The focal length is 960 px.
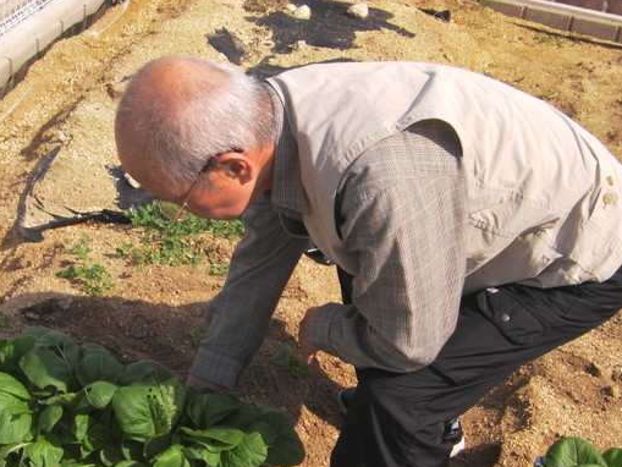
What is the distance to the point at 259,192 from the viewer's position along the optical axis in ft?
7.12

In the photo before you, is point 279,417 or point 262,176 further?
point 279,417

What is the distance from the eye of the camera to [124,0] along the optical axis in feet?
22.7

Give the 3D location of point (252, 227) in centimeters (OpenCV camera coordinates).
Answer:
(-16, -1, 258)

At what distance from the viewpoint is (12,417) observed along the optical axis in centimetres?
249

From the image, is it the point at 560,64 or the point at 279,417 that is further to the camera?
the point at 560,64

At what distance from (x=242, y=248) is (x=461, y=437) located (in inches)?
37.9

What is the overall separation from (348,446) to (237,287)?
59 centimetres

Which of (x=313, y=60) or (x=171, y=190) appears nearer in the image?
(x=171, y=190)

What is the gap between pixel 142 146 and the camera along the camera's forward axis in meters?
2.00

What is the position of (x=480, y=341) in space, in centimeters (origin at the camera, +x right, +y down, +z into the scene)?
(40, 26, 231)

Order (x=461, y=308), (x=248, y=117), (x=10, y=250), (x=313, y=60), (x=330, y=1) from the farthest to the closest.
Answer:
1. (x=330, y=1)
2. (x=313, y=60)
3. (x=10, y=250)
4. (x=461, y=308)
5. (x=248, y=117)

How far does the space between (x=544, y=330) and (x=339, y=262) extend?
559 millimetres

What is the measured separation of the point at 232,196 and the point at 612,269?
37.3 inches

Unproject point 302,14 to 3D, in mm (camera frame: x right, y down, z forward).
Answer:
(-60, -1452, 6474)

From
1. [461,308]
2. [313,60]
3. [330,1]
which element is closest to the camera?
[461,308]

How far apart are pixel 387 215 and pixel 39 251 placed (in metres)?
2.18

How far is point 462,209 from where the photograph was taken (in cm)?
206

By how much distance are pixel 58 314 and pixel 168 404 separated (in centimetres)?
96

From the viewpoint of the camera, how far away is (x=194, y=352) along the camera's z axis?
10.5 feet

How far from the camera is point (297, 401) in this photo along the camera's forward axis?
311 centimetres

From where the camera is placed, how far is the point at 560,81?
6.22m

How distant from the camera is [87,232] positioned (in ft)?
12.7
